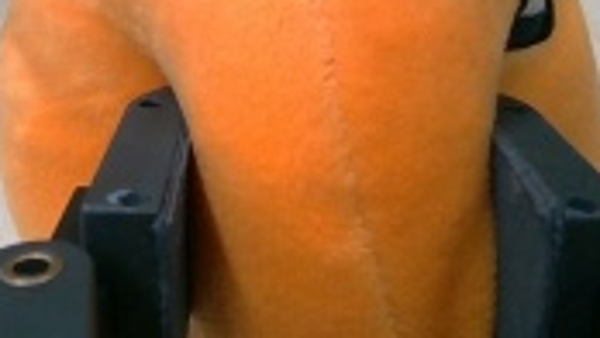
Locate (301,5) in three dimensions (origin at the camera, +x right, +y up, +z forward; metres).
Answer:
(0.000, 0.017, 0.078)

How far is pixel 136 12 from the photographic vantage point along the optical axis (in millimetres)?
88

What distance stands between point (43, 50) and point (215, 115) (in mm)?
37

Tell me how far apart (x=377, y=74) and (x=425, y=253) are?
0.067 feet

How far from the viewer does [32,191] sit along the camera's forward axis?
11.9cm

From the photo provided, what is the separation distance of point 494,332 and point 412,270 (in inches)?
0.57

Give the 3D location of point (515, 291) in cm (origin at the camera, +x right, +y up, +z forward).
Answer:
(2.3, -1.3, 8.4)

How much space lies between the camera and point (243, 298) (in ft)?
0.28

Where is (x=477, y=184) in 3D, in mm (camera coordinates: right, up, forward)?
(20, -2, 87)

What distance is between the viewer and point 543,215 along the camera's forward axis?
0.249 feet

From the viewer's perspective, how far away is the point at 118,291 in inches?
2.93

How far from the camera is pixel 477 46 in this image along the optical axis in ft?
0.28

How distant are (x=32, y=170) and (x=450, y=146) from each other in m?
0.07

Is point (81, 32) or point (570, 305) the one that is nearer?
point (570, 305)

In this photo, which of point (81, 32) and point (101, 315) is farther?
point (81, 32)

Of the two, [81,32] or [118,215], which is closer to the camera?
[118,215]

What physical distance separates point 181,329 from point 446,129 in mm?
37

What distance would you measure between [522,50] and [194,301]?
2.40 inches

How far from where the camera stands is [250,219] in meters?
0.08

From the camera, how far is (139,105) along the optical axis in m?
0.10

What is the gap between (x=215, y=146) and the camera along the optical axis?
0.270ft
